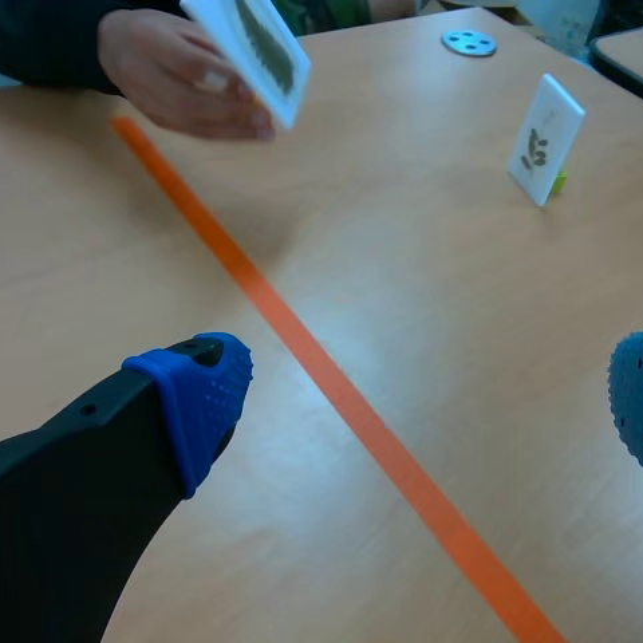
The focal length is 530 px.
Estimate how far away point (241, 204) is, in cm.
42.4
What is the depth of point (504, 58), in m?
0.680
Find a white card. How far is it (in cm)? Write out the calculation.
Position in the image: (555, 114)
Edges: (523, 188), (566, 91)
Size in pixels = √((566 − 523)² + (188 − 91)²) = 106 px
Real size ≈ 9.1 cm
Distance from the camera = focal length × real size / size in pixels = 530 × 9.1 / 106 = 45.5 cm
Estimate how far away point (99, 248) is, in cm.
37.4
